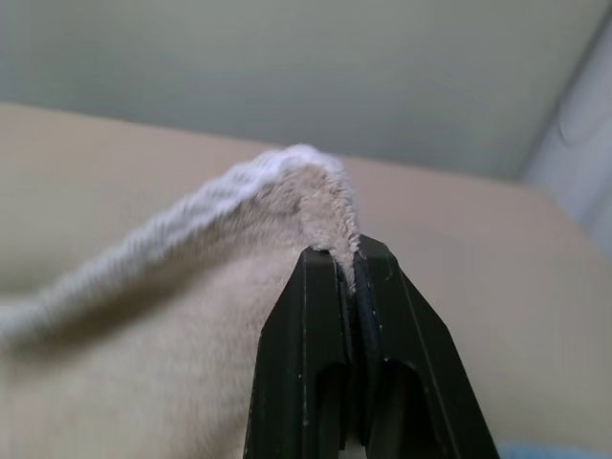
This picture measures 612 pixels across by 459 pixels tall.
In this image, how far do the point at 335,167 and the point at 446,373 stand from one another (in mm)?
53

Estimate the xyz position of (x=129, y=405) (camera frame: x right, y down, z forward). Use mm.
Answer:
(-48, 50, 105)

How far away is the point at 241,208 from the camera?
0.10 meters

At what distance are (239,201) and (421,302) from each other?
51 millimetres

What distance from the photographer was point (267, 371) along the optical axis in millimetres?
60

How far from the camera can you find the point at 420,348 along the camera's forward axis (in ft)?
0.21

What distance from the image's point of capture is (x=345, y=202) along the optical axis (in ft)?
0.30

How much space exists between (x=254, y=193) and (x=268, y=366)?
47 mm

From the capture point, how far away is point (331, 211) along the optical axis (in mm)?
91

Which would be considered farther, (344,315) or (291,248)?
(291,248)

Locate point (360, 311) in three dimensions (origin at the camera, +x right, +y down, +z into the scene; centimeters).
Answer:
(1.1, 1.6, 7.2)

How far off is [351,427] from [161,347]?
61 millimetres

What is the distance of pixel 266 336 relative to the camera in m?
0.07

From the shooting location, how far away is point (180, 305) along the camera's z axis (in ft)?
0.34

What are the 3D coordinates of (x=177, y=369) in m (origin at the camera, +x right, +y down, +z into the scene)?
(-0.033, 0.038, 0.101)

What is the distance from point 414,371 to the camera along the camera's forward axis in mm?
59

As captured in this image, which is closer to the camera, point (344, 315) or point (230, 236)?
point (344, 315)

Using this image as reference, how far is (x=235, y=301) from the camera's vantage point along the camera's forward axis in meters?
0.10

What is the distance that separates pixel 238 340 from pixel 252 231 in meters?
0.03

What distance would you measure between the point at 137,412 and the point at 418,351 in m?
0.08

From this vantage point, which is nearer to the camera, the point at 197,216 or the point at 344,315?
the point at 344,315
